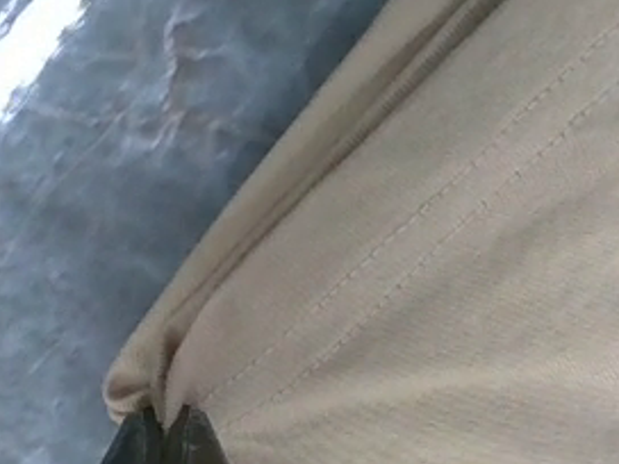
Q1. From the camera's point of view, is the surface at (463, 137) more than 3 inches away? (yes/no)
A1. Yes.

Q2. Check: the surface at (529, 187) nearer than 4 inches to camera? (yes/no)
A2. No.

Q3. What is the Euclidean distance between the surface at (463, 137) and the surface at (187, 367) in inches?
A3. Roughly 2.3 inches.

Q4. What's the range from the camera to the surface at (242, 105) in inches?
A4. Roughly 5.6 inches.

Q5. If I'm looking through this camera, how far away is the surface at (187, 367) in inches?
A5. Roughly 5.9 inches.

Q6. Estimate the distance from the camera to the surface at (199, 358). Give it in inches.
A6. Roughly 5.9 inches.

